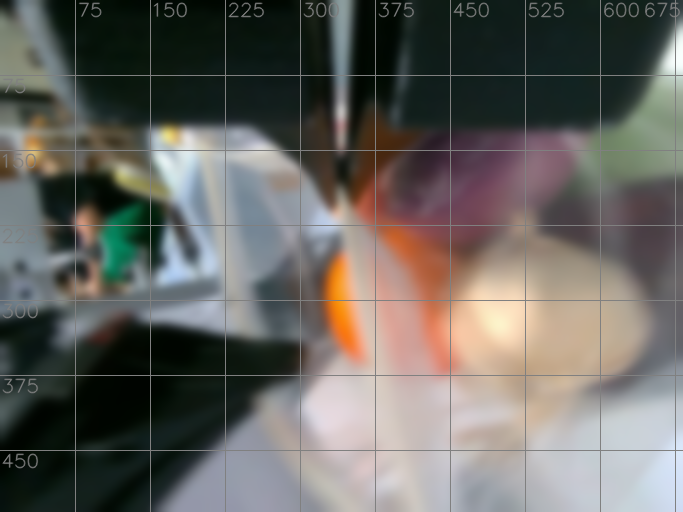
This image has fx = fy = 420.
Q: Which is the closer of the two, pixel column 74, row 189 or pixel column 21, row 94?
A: Pixel column 74, row 189.
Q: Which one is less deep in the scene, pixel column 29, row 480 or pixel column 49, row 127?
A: Pixel column 29, row 480.
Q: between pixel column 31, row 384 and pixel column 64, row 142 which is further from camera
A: Pixel column 64, row 142.
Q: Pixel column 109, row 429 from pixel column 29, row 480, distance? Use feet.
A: 0.1 ft.
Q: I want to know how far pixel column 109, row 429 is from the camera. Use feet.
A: 0.5 ft.
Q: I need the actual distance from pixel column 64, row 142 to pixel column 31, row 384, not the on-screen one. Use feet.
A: 15.3 ft.
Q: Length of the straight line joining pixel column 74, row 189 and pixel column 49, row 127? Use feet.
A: 10.0 ft.
